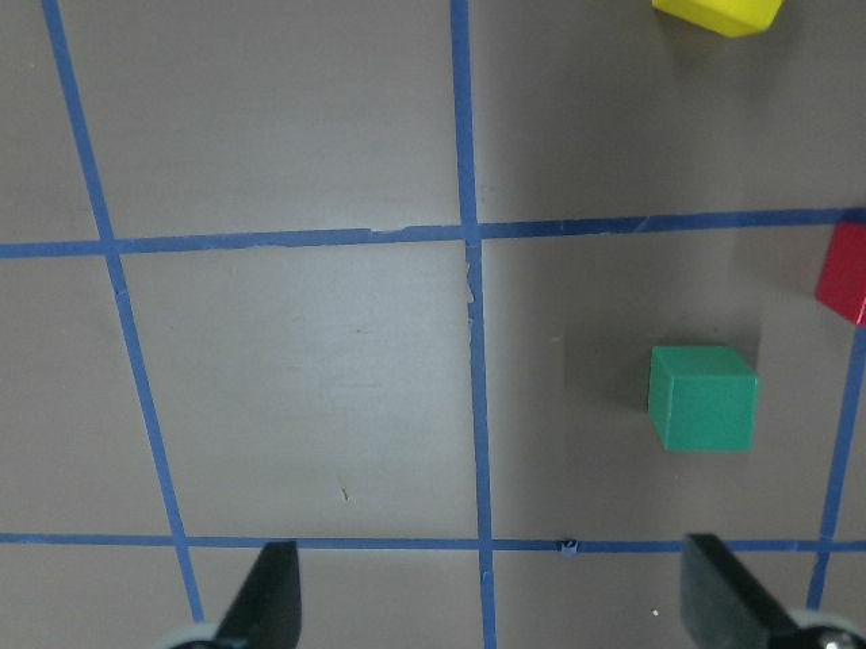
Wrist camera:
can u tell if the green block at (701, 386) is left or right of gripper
Right.
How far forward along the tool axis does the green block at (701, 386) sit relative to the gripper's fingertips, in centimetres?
20.1cm.
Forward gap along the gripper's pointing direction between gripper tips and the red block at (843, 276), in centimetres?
20.5cm.
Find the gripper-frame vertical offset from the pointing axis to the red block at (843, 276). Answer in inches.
Up 2.5in.
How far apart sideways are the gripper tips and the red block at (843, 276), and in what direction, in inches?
Right 8.5in.
